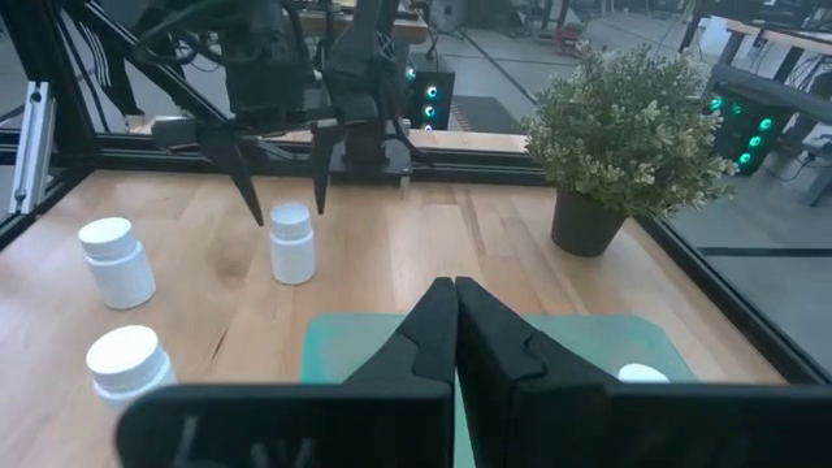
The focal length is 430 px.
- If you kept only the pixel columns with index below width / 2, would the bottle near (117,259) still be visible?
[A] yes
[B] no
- A
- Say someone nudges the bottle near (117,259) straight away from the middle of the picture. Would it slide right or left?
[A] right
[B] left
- B
